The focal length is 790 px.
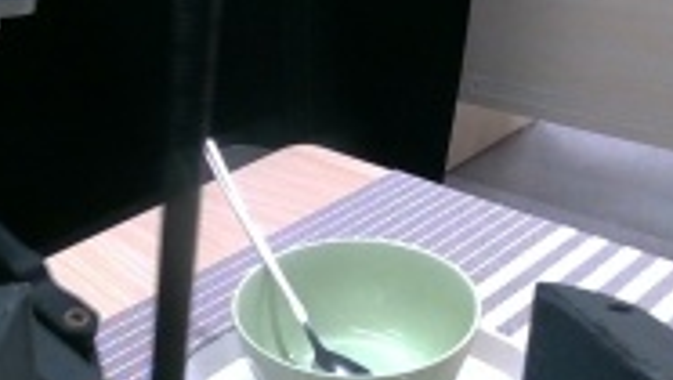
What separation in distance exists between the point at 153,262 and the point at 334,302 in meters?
0.174

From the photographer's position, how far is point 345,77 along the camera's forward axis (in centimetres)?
136.4

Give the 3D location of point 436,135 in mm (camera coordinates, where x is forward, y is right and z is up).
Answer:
(1558, 180, 98)

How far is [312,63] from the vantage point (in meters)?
1.302

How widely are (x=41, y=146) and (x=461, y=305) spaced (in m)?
0.731

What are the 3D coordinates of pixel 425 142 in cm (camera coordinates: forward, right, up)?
(154.5, 15.9, 8.4)

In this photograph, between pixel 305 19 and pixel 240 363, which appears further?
pixel 305 19

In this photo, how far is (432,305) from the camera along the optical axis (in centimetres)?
42.3

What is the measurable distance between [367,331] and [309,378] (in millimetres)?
106

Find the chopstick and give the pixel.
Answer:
(247, 222)

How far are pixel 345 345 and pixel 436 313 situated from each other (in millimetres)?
57

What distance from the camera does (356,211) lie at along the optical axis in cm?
62.1

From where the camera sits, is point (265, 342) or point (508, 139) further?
point (508, 139)

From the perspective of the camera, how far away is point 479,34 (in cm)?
190.9

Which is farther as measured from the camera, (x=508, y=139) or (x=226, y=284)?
(x=508, y=139)

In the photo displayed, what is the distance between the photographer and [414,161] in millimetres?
1549

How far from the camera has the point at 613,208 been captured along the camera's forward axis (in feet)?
6.293

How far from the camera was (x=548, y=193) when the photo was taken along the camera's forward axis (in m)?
1.988
